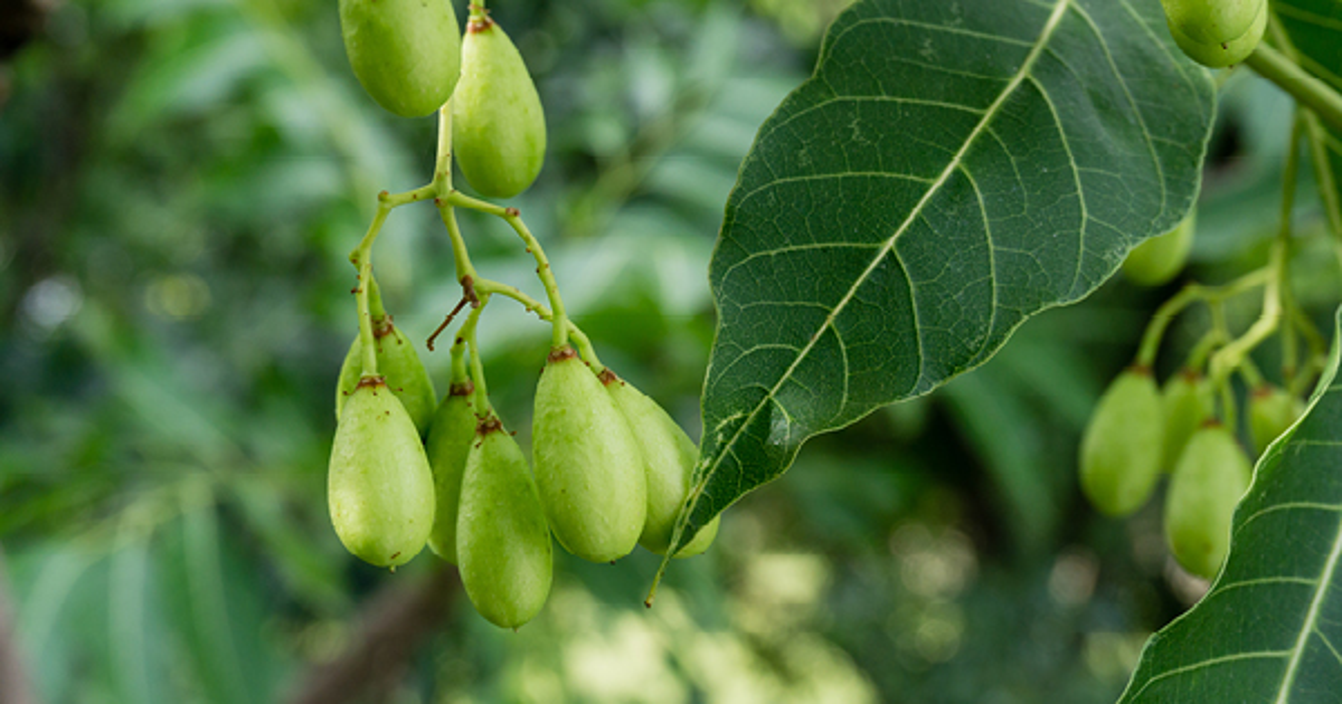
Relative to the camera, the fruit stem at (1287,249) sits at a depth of 8.4 inches.
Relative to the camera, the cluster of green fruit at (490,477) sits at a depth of 6.2 inches.
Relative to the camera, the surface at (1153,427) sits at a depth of 8.8 inches.
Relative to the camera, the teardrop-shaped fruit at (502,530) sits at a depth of 6.1 inches.
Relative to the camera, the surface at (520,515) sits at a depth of 6.2 inches.
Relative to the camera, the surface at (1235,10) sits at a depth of 5.8 inches.
